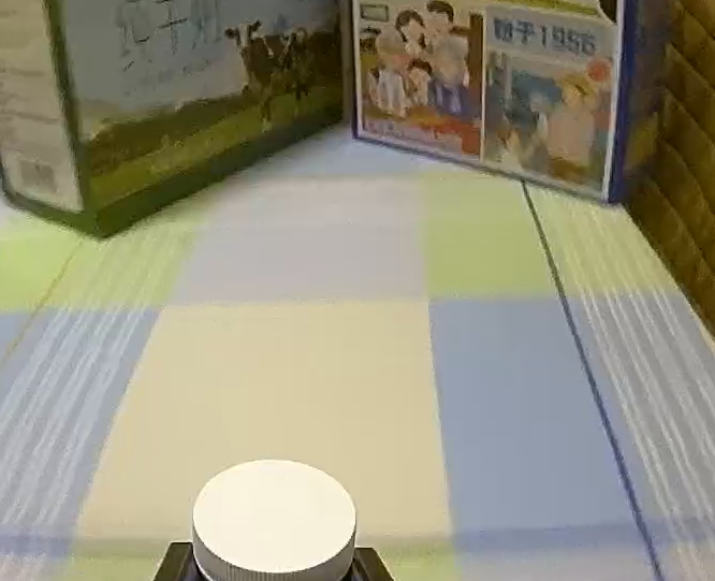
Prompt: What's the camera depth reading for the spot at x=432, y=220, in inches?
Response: 20.5 inches.

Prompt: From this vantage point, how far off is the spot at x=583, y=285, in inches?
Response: 17.7 inches.

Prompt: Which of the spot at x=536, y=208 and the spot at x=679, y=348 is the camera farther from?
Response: The spot at x=536, y=208.

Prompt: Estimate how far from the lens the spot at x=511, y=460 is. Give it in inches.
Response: 12.9 inches.

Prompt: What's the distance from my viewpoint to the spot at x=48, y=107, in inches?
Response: 18.7 inches.

